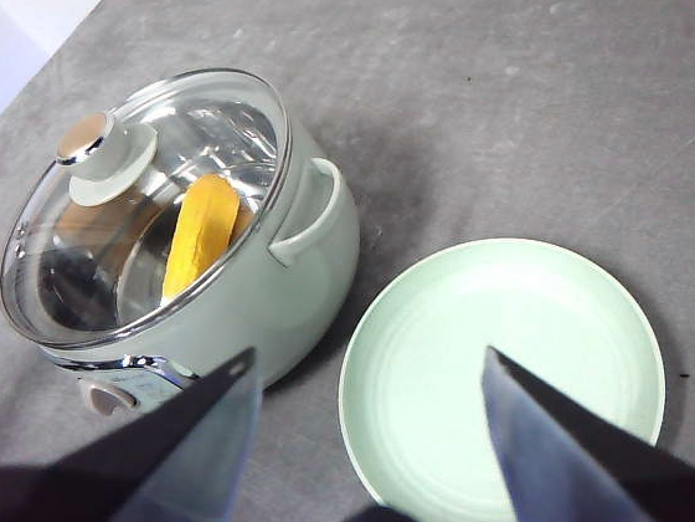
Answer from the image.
(1) Along the optical axis, what's the offset from the surface at 614,408 to the surface at 99,223?
Options: 0.16 m | 0.23 m | 0.11 m | 0.34 m
Solution: 0.16 m
(2) the surface at 72,5 vs the surface at 379,449, which is further away
Options: the surface at 379,449 | the surface at 72,5
Solution: the surface at 72,5
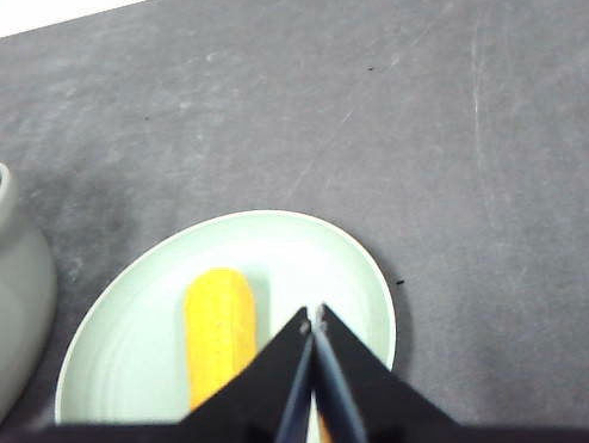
(3) the surface at 524,327 vs the surface at 36,147, which is further away
Options: the surface at 36,147 | the surface at 524,327
Solution: the surface at 36,147
